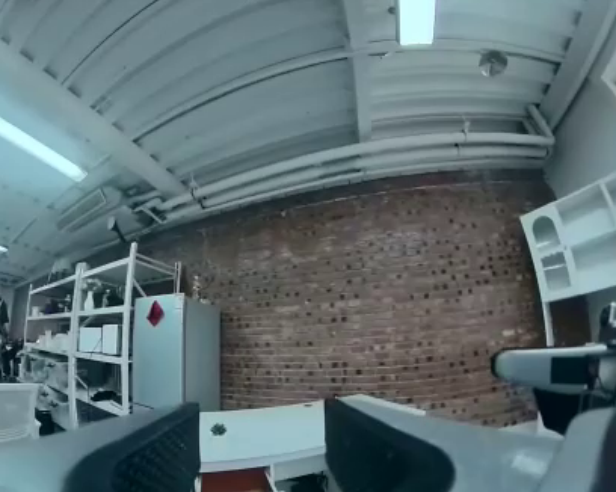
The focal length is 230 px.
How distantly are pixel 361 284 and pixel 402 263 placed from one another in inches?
13.82

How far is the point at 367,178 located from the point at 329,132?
511mm

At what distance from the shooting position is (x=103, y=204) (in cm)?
176.5

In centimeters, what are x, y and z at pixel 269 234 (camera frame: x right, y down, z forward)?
(-33.8, -10.5, 202.4)

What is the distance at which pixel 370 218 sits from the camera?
6.274 ft

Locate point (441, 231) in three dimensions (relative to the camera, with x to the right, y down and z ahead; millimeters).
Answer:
(1059, -135, 1771)

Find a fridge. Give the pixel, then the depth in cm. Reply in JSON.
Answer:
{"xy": [175, 356], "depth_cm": 117.4}

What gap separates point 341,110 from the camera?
5.765ft

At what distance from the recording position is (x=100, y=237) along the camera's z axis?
229.0 centimetres

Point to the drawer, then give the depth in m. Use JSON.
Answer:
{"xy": [234, 480], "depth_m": 0.591}

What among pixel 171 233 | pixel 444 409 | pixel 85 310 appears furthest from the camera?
pixel 171 233

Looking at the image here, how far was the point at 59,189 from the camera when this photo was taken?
1.681 metres

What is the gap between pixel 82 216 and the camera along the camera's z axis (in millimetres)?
1815

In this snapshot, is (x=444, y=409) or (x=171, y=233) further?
(x=171, y=233)

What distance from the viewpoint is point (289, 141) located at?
1.985 meters

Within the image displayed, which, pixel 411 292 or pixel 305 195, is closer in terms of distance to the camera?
pixel 411 292

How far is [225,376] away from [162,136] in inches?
84.62

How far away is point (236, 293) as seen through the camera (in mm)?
1878

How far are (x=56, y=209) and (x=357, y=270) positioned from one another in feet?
12.156
